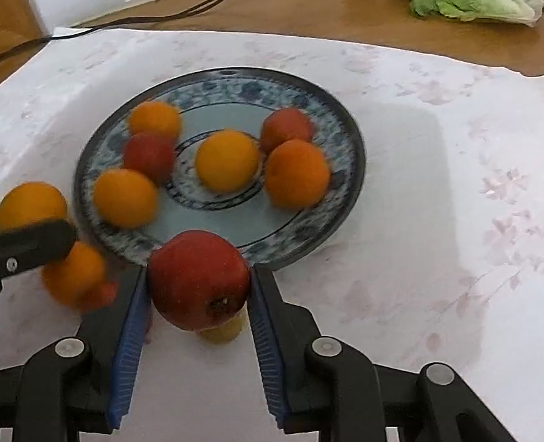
1. What distance separates the red apple located at (200, 279) from the camera?
107 mm
2. Need depth of the blue patterned plate located at (344, 169) from the camera.
215 mm
3. So how far away from us is the spot at (335, 82) in this picture?
288 mm
